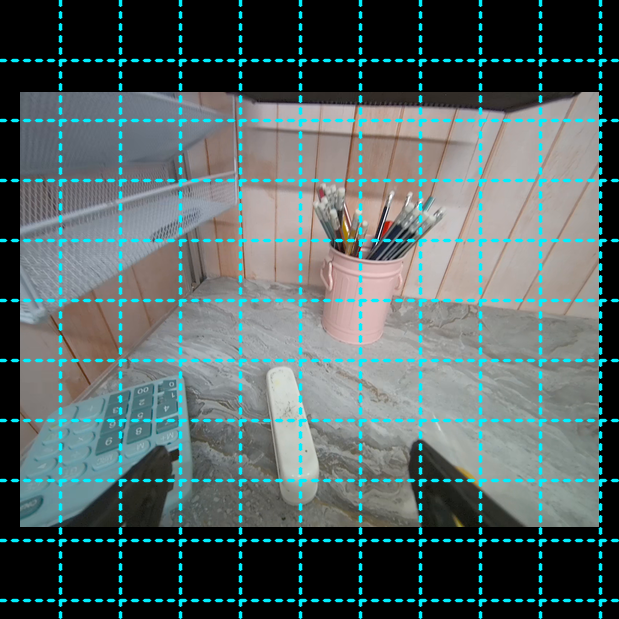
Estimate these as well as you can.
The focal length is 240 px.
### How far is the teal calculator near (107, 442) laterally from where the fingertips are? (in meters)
left 0.148 m

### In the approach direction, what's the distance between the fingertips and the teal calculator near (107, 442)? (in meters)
0.070 m

